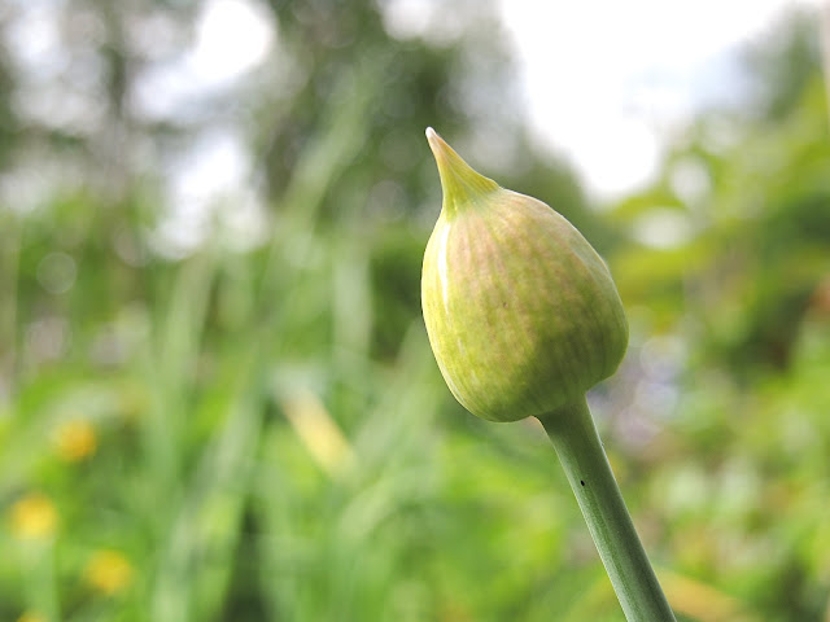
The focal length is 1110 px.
straight-line distance the bud papery sheath at (515, 299) to the point at (567, 325) ... 0.008 m
the bud papery sheath at (515, 299) z-depth ... 0.157 m
camera-to-point at (610, 351) distance ... 0.162 m
depth of the point at (507, 390) ... 0.157 m
the point at (567, 325) z-depth ... 0.158 m
the point at (569, 255) z-depth ... 0.160 m
